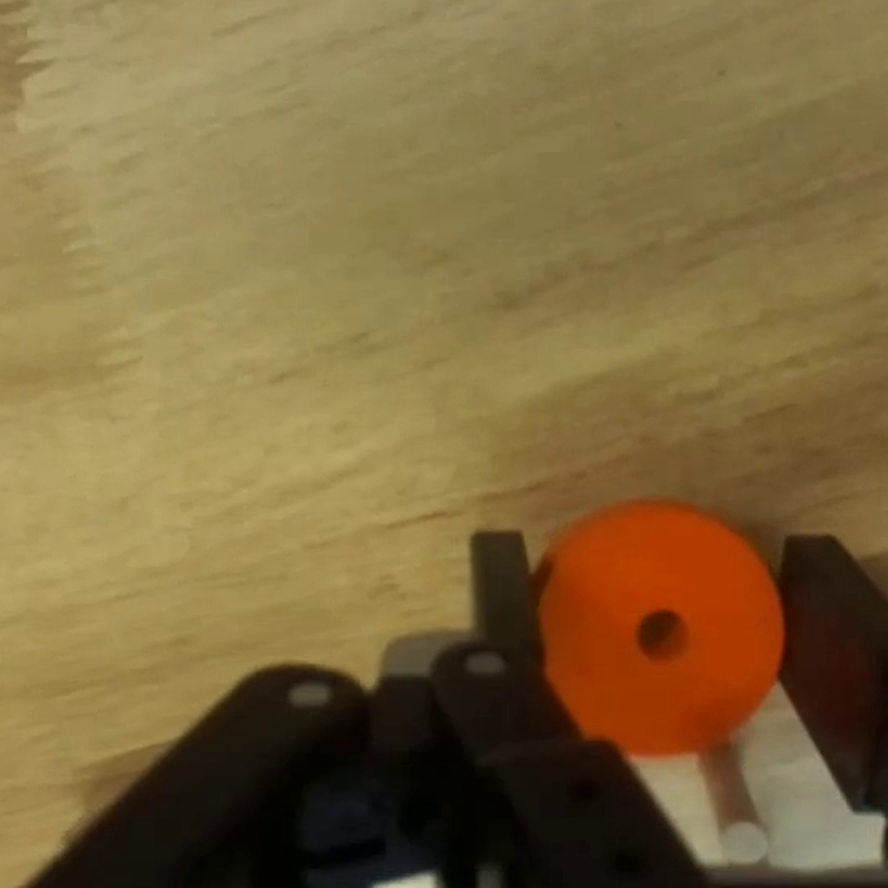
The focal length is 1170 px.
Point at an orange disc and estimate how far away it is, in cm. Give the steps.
Position in the image: (661, 613)
Edges: (646, 501), (678, 752)
Size in the image = √((678 - 646)² + (752 - 501)²) = 253 px
Actual size ≈ 3.5 cm
Distance = focal length · actual size / size in the image = 1170 · 3.5 / 253 = 16.2 cm
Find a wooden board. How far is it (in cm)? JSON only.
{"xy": [63, 261], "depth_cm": 19.0}
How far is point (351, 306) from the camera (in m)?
0.186
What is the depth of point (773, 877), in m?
0.097
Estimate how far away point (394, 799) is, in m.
0.117
